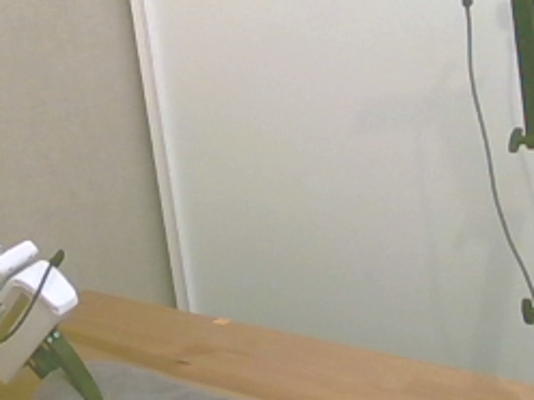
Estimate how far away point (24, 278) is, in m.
0.969
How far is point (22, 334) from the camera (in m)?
1.019
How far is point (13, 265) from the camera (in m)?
0.984
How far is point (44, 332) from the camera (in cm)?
100.0
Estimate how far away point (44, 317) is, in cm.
98.3
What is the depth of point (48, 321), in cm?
98.3
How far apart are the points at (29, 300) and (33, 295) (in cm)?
1.2
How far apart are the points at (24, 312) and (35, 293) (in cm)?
4.5
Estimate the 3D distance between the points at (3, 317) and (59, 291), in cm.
10.4
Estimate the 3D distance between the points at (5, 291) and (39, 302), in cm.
4.7
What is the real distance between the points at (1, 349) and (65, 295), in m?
0.146
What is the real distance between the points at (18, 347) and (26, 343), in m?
0.020
